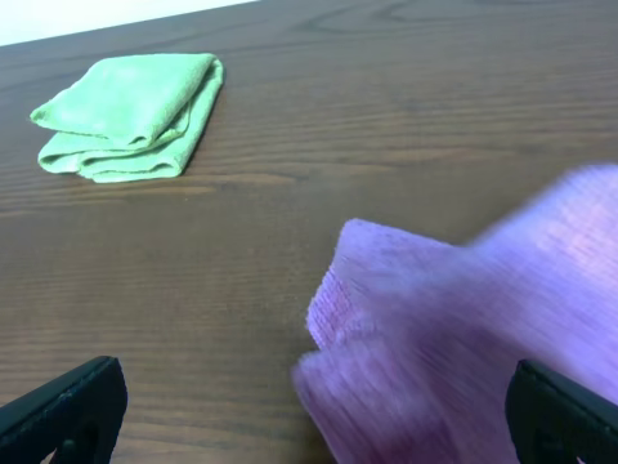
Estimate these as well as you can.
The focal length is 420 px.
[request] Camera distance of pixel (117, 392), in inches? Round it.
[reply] I'd estimate 4 in.
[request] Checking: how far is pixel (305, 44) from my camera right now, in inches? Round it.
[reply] Its depth is about 17 in.
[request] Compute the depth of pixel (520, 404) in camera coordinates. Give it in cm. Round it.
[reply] 9 cm.
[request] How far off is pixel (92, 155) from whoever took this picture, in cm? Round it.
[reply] 34 cm.
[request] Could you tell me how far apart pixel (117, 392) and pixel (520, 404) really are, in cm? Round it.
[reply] 9 cm
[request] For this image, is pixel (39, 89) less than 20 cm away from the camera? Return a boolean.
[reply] false
